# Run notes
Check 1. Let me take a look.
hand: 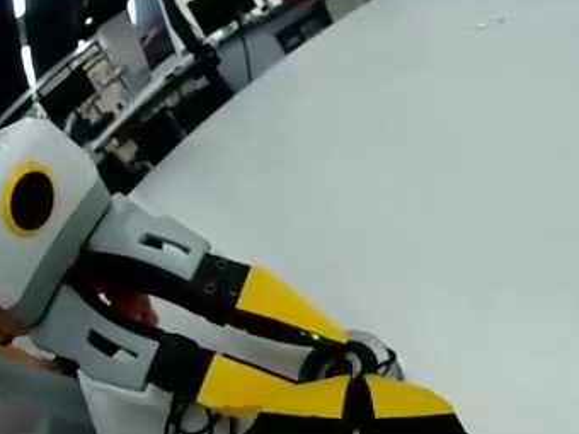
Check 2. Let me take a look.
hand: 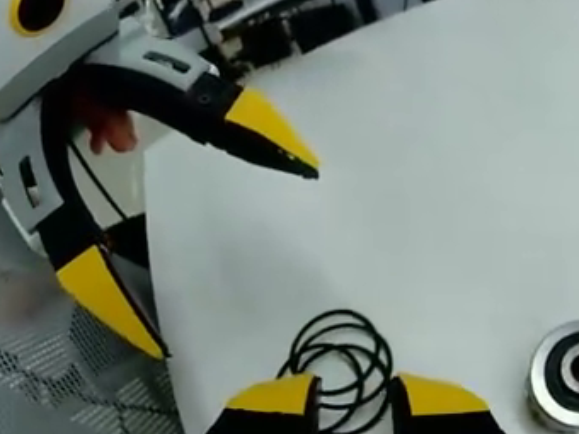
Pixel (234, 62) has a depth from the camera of 135.1in.
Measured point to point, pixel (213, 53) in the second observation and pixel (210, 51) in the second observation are 1.6in apart.
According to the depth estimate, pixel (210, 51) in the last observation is 130.1in from the camera.
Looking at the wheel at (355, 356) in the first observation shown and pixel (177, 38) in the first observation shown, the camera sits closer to the wheel at (355, 356) in the first observation shown.
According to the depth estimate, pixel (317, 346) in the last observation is 6.2in from the camera.
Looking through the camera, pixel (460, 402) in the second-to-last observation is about 4.5in away.
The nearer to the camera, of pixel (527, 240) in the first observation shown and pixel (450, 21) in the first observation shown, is pixel (527, 240) in the first observation shown.
